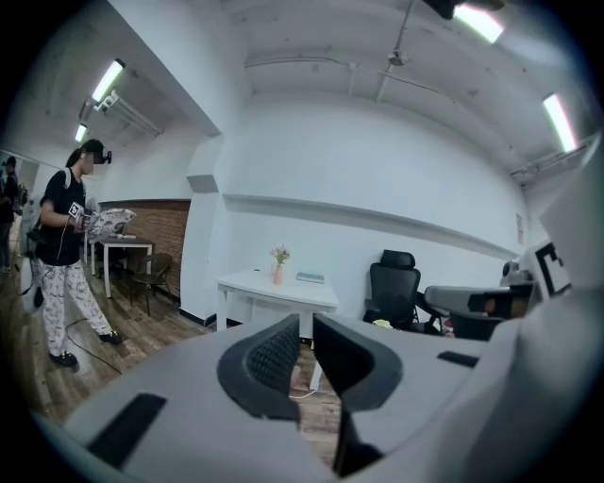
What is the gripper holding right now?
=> The gripper doesn't appear to be holding anything.
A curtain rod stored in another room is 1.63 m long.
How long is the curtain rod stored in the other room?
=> The curtain rod is 1.63 m long.
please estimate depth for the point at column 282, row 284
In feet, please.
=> 3.3
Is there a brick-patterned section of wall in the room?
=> Yes, there is.
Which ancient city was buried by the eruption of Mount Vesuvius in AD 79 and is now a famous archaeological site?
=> Pompeii was buried by the eruption of Mount Vesuvius.
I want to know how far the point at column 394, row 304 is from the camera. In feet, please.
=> 3.8
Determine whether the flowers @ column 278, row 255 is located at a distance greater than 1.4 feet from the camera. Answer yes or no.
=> yes
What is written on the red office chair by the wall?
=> The office chair is black, not red.
